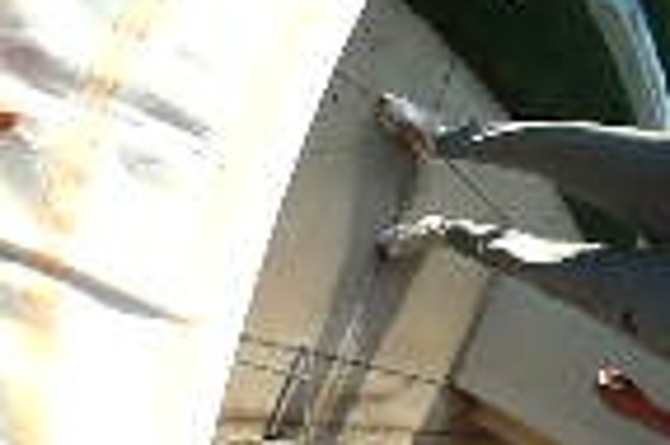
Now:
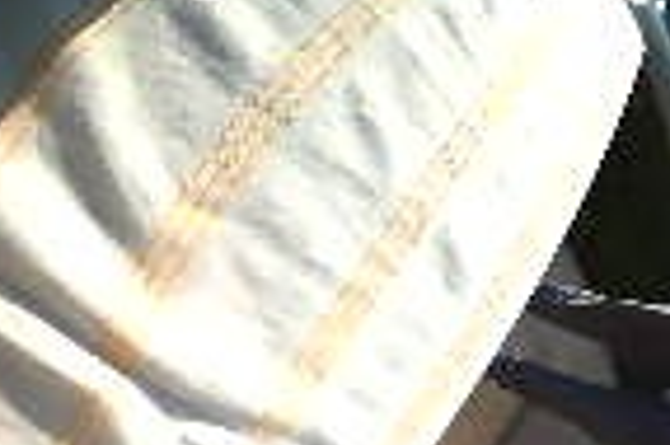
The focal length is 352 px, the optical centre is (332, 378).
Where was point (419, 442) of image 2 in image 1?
[284, 116]
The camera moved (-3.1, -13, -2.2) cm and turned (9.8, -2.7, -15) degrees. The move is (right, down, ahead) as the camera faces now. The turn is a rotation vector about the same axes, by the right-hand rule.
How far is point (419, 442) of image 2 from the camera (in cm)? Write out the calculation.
In image 1: (284, 116)
Lens distortion: too large to triangulate
Depth by eye ≈ 17.8 cm
